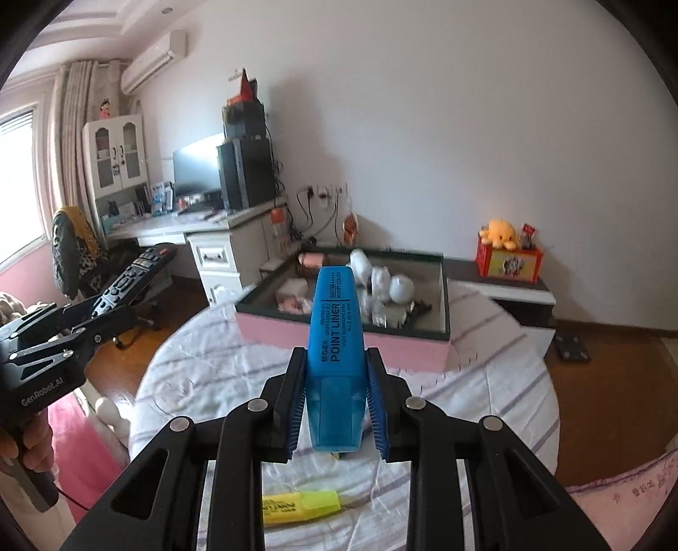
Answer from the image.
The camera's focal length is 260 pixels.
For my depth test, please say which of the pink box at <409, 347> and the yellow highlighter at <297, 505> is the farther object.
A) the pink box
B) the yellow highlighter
A
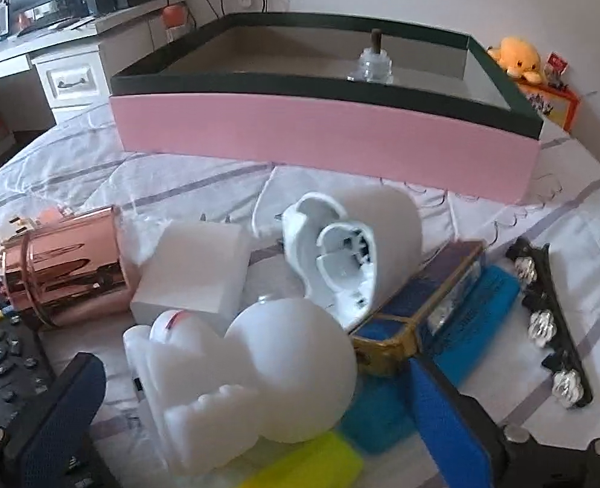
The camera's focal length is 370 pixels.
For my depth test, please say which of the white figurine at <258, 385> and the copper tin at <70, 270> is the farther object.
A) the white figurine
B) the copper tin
B
